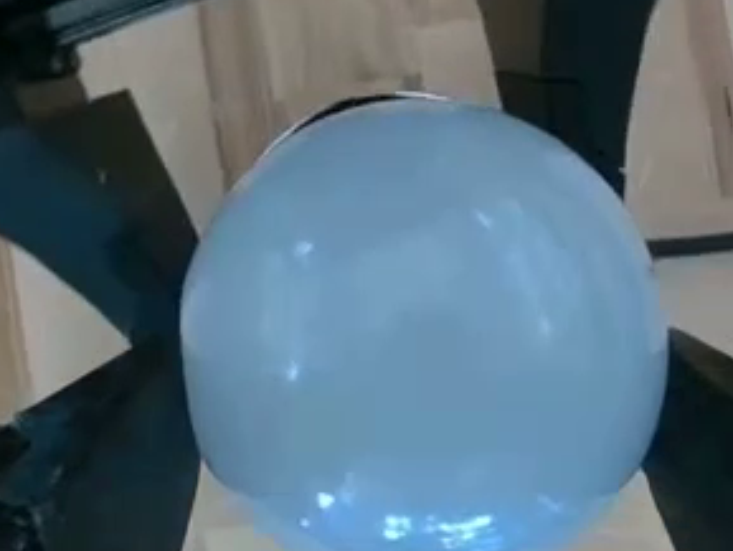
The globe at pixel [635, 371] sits 4in from the camera.
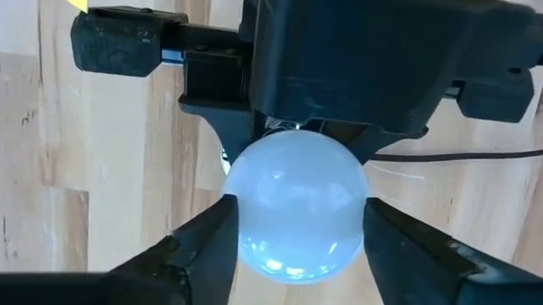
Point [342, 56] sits 3in from the camera.
